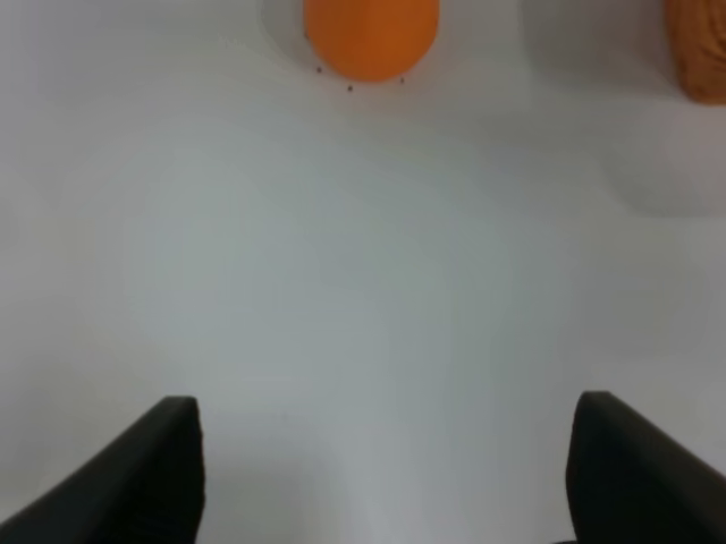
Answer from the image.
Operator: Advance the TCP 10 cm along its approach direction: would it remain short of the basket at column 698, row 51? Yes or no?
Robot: Yes
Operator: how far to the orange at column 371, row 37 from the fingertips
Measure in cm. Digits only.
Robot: 31.5
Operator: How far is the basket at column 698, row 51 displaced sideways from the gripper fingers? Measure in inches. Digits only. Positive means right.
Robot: +7.0
